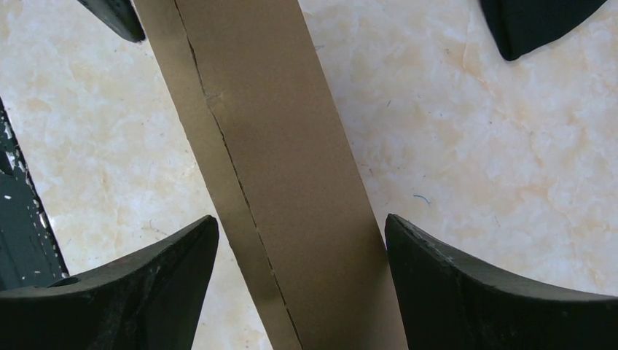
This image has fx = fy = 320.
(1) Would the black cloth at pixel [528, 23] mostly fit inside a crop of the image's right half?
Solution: Yes
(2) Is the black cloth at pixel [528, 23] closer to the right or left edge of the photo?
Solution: Right
